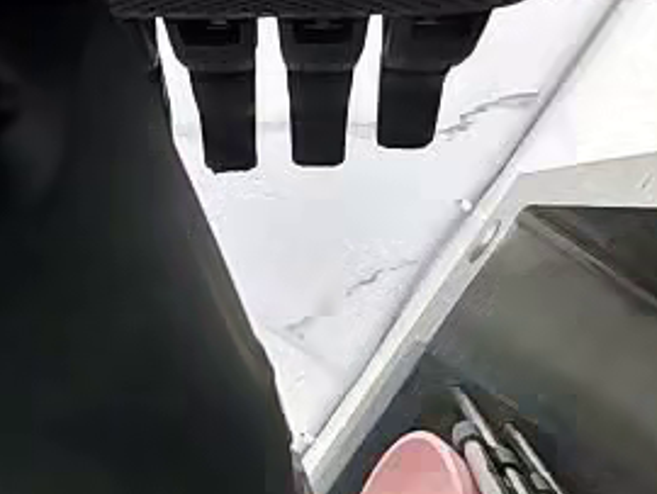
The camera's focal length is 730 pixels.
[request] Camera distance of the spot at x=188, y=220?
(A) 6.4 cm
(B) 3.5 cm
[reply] A
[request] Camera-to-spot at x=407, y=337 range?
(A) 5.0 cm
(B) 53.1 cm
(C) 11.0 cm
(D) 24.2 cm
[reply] B
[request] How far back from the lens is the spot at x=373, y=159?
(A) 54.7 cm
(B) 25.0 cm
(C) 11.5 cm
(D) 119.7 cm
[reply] A
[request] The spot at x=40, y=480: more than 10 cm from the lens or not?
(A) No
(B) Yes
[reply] A
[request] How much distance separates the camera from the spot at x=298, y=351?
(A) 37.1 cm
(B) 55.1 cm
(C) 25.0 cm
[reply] B
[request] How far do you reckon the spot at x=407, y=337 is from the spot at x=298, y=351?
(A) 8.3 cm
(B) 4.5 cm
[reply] A
